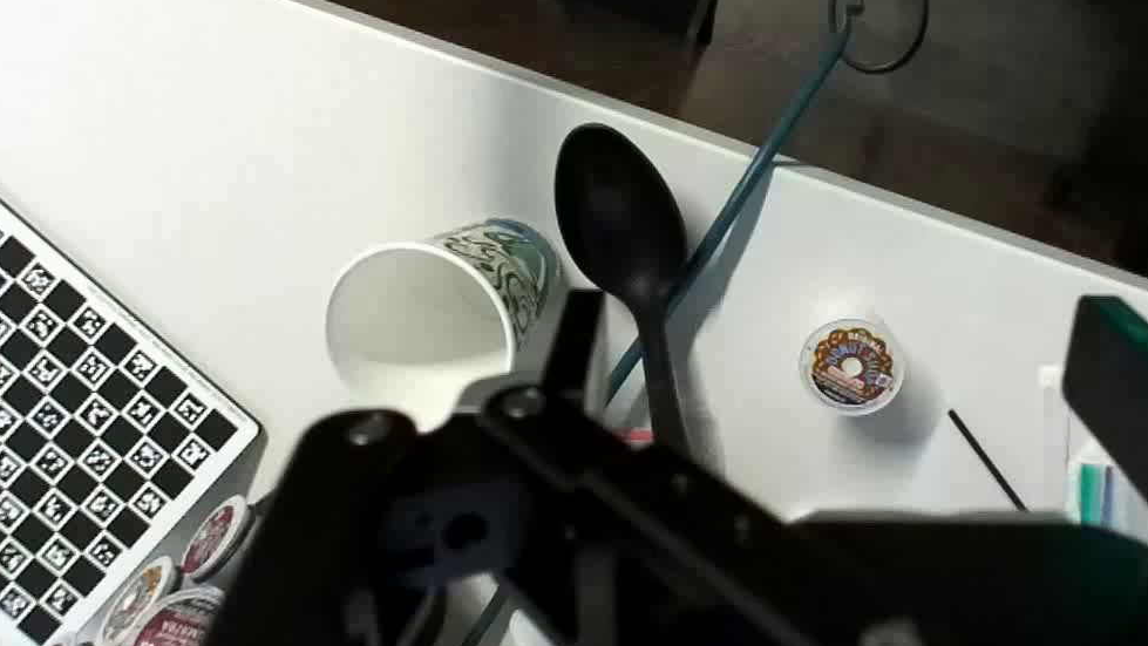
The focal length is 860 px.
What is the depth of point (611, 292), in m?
0.447
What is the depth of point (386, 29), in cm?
47.1
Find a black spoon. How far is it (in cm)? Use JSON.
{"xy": [622, 218], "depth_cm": 41.7}
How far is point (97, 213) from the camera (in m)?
0.525
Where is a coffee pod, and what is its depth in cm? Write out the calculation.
Position in the image: (853, 368)
Edges: (841, 318), (856, 415)
Size in pixels = √((856 - 841)² + (415 - 318)²) = 98 px
Actual size ≈ 5.0 cm
Depth = focal length × actual size / size in pixels = 860 × 5.0 / 98 = 43.9 cm
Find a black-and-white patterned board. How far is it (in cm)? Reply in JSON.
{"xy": [60, 416], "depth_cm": 54.9}
